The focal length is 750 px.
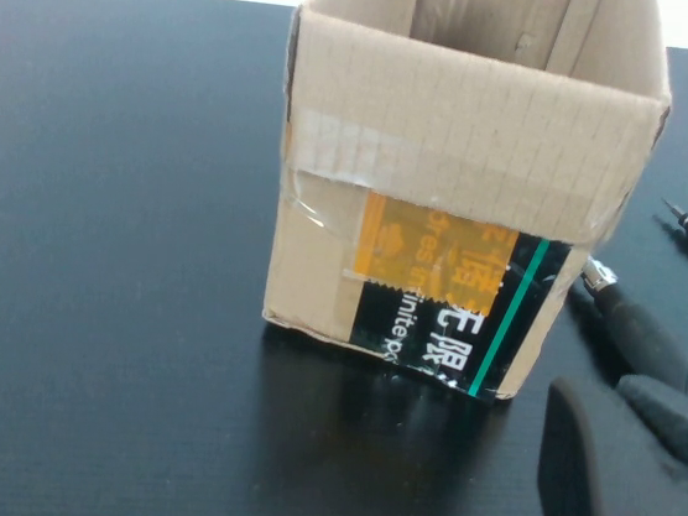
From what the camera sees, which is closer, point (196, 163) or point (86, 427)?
point (86, 427)

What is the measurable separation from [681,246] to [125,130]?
0.949ft

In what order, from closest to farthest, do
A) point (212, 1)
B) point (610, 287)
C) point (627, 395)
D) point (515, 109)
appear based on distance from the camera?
point (627, 395) → point (515, 109) → point (610, 287) → point (212, 1)

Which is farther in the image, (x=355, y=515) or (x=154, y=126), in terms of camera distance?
(x=154, y=126)

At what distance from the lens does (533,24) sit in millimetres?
385

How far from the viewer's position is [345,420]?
0.886 ft

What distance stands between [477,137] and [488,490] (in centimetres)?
11.9

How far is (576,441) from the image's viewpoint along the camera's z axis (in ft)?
0.317

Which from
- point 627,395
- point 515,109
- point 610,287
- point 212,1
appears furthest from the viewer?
point 212,1

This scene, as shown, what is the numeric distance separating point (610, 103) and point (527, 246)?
0.178 feet

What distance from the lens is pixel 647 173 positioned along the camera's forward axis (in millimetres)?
433

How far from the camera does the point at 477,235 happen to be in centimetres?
24.5

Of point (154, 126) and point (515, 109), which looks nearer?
point (515, 109)

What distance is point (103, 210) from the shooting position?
0.341 metres

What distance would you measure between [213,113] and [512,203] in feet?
0.772

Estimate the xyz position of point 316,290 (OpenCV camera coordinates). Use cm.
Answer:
(-1.0, 1.2, 28.2)

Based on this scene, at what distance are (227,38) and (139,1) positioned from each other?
0.247 feet

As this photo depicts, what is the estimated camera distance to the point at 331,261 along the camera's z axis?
27.1 cm

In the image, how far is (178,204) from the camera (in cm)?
35.3

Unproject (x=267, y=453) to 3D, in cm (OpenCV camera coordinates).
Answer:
(-2.6, 6.7, 25.5)

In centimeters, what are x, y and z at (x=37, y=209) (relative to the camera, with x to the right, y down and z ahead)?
(-13.7, -2.2, 33.6)

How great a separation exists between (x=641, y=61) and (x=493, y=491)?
0.487ft

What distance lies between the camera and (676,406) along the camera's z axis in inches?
3.97
